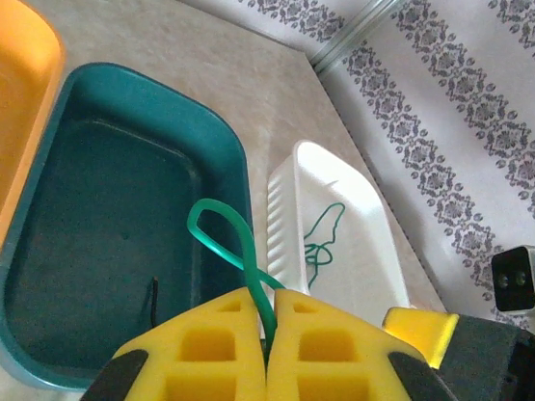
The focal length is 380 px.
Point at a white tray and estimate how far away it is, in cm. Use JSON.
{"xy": [362, 282], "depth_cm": 46.3}
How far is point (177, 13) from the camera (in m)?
0.560
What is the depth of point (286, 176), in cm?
42.6
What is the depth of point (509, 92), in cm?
61.9
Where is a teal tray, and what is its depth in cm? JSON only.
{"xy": [131, 150], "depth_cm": 35.6}
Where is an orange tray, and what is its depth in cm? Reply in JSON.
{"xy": [12, 49], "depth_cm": 30.0}
